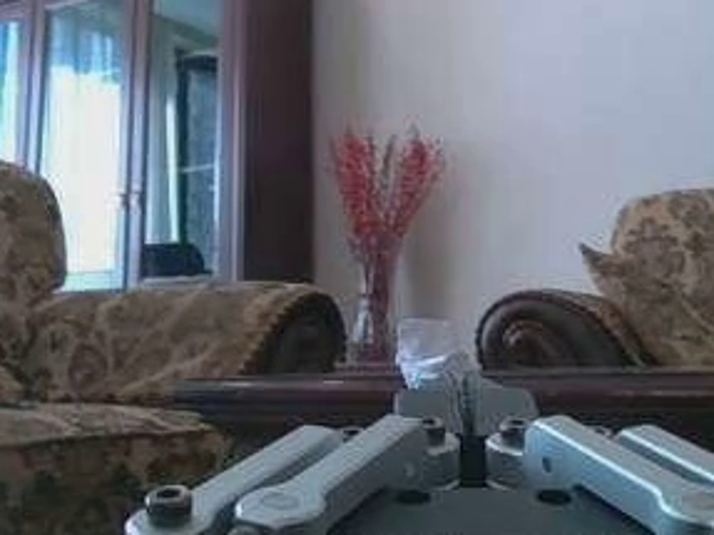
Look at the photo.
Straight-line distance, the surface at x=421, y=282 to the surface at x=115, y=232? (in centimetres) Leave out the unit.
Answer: 110.8
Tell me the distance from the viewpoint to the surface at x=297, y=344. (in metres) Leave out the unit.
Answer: 1.805
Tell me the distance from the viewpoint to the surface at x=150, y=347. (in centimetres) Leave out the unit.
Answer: 182.2
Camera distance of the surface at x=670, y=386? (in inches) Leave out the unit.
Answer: 27.9
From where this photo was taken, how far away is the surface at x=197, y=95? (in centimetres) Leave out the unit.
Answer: 334.4
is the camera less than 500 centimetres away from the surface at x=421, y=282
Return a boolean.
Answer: True
